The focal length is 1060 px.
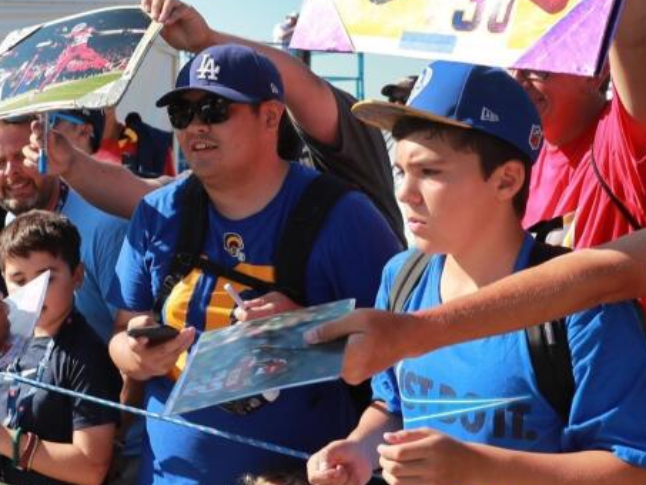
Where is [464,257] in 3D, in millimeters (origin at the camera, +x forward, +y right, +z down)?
(2510, 312, 34)

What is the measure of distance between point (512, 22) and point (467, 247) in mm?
502

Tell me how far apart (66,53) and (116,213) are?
1.03 meters

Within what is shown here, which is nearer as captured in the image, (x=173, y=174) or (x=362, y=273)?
(x=362, y=273)

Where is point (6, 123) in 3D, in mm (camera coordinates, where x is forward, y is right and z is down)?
(4355, -1333, -505)

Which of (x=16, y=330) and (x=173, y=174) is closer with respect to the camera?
(x=16, y=330)

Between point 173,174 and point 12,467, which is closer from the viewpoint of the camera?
point 12,467

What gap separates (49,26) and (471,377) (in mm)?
1745

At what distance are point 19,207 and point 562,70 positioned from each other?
2.82 m

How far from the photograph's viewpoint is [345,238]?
306cm

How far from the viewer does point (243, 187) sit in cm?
316

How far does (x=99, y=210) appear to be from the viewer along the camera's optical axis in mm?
4101

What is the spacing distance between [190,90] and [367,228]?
654 millimetres

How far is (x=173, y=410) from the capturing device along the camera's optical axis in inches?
76.4

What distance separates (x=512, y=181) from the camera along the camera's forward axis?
8.26 feet

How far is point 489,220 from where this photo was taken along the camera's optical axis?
2487 millimetres

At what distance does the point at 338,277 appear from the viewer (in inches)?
119

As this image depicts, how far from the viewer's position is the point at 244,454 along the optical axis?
2.99 meters

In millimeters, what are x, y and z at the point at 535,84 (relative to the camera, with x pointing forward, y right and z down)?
(3499, 652, -495)

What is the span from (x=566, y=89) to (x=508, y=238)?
114 centimetres

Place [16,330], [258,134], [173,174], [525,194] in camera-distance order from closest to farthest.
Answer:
1. [16,330]
2. [525,194]
3. [258,134]
4. [173,174]

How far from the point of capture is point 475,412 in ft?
7.88

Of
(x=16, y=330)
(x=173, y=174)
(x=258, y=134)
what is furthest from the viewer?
(x=173, y=174)
